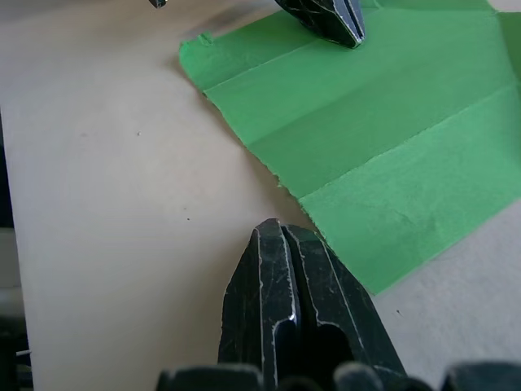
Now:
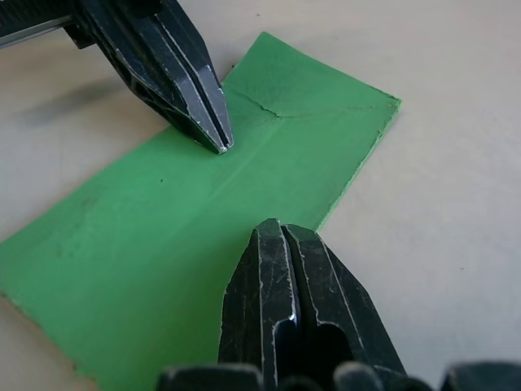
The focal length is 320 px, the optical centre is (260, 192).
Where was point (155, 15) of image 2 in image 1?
out of view
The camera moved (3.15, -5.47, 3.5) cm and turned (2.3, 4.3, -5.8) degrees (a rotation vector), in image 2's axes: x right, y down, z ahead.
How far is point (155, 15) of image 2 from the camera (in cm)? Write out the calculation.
Match in image 1: out of view, so can't triangulate
Depth by eye ~ 11.1 cm
